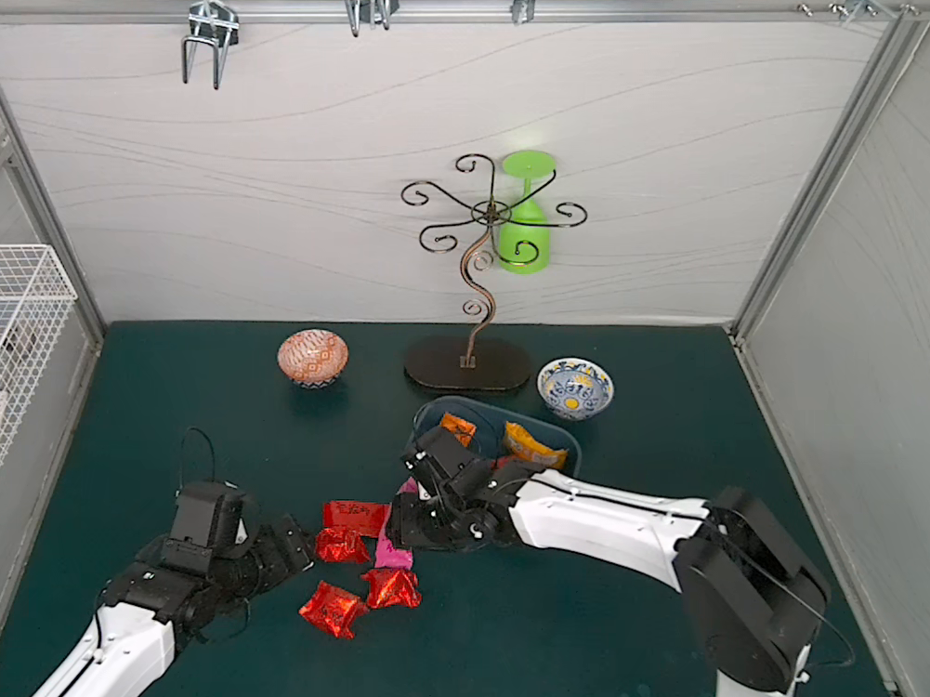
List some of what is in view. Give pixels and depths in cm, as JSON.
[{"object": "blue yellow patterned small bowl", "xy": [581, 388], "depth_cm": 113.5}, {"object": "orange and blue patterned bowl", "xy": [312, 357], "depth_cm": 117.7}, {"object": "copper mug tree stand", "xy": [466, 363], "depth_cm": 117.1}]
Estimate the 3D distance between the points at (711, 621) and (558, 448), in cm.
51.0
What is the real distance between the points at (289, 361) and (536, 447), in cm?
44.2
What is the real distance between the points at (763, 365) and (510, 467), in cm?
79.2
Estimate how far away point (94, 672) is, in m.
0.51
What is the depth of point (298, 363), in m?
1.18
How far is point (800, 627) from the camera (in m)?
0.50
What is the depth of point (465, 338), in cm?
113.0
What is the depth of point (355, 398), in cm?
119.7
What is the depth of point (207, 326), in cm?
125.6
